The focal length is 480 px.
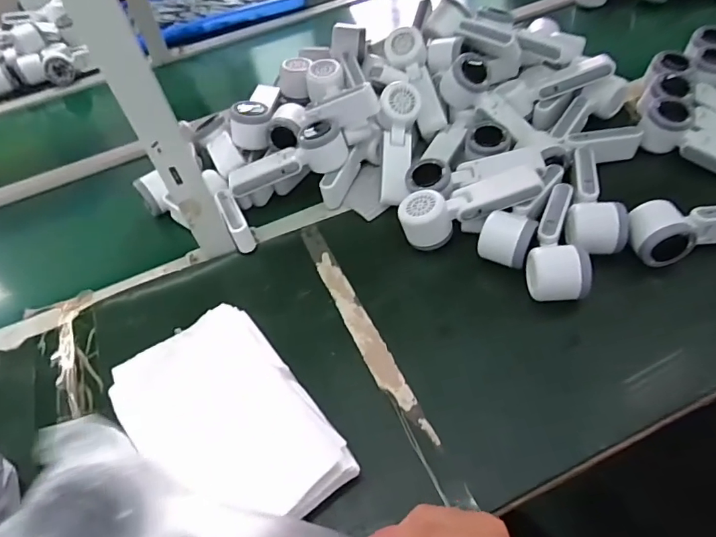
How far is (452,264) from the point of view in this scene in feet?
1.856

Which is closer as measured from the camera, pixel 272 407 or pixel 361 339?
pixel 272 407

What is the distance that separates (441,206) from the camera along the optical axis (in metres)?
0.559

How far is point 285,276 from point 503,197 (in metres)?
0.276

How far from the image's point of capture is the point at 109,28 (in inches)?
40.52

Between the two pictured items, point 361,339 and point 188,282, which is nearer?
point 361,339

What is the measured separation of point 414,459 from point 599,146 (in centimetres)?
45.7

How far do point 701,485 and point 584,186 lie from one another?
0.715 meters

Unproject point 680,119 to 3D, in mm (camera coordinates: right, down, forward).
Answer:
(411, -190, 610)

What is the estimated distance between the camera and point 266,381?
47.0cm

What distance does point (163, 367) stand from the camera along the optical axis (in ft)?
1.602

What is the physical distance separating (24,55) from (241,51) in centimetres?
46.2

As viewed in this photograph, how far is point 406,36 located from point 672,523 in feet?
3.532

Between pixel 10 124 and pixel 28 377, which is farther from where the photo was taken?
pixel 10 124

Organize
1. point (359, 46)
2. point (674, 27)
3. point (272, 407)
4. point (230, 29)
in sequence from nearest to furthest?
point (272, 407)
point (359, 46)
point (674, 27)
point (230, 29)

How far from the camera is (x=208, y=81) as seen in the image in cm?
117.0

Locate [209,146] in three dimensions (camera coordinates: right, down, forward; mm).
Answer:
(-226, -185, 730)

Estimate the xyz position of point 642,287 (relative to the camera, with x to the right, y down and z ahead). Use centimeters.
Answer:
(33.2, 2.2, 55.7)

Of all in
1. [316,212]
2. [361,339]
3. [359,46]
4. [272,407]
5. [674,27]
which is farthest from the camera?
[674,27]

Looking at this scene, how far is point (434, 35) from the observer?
75.6 cm

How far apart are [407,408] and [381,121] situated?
1.312 ft

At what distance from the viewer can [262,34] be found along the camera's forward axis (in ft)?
3.770

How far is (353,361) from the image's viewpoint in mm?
506
